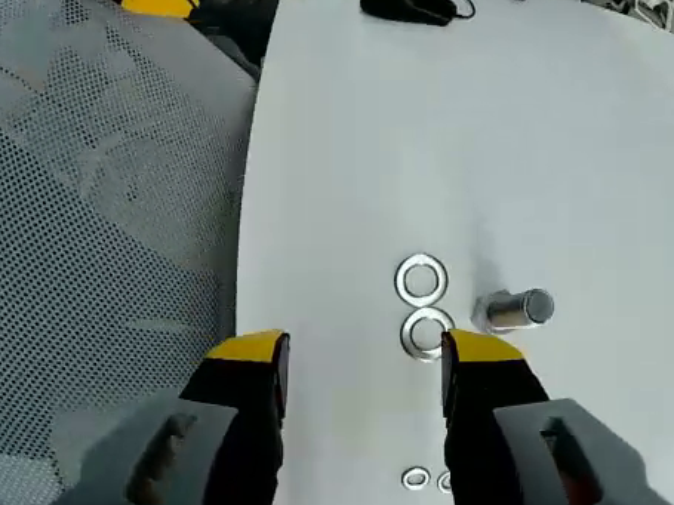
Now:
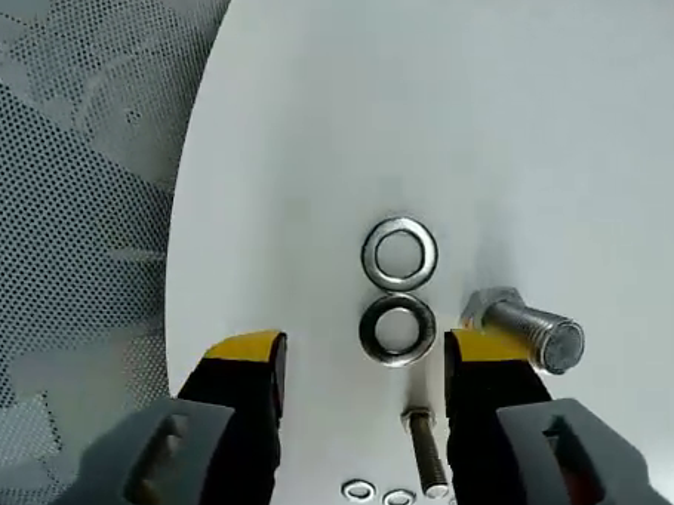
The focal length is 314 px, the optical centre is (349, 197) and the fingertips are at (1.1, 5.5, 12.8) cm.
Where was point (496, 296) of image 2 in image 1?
[493, 296]
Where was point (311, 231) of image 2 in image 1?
[353, 272]
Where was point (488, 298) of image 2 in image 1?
[488, 299]
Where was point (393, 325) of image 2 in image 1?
[424, 330]
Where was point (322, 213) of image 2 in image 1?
[359, 259]
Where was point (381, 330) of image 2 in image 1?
[415, 335]
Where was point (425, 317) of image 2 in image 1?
[446, 321]
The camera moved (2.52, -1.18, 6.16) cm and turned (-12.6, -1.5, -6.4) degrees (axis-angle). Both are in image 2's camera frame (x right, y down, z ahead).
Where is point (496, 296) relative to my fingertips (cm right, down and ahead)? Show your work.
Same point in image 1: (493, 296)
Lens distortion: too large to triangulate
Estimated depth ≈ 13.4 cm
Right of the camera ≈ 7.1 cm
Down from the camera ≈ 4.8 cm
Offset = (right, down, depth) - fingertips = (7.1, 4.8, 13.4) - (1.1, 5.5, 12.8) = (6.0, -0.7, 0.6) cm
If I closed now, would that point be between the fingertips? no
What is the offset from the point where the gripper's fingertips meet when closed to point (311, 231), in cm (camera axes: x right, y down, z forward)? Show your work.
Same point in image 1: (353, 272)
Lens distortion: small
Corrected for the turn = (353, 272) rotated by (12.6, 1.5, 6.4) degrees = (357, 202)
Shift in x = 357 - 311 = 46 px
Pixels from centre = 357 - 349 = 8 px
Depth = (focal length · move right - pixels from centre · move ahead) / shift = (314 · 2.52 - 8 · 6.16) / 46 = (791.28 - 49.28) / 46 = 742 / 46 = 16.1 cm
Right of the camera = (x - centre x) · depth / focal length = (311 - 349) · 16.1 / 314 = -1.9 cm
Down from the camera = (y - centre y) · depth / focal length = (231 - 197) · 16.1 / 314 = 1.7 cm
Offset = (right, down, depth) - fingertips = (-1.9, 1.7, 16.1) - (1.1, 5.5, 12.8) = (-3.0, -3.8, 3.3) cm
If I closed now, would that point be between the fingertips? no
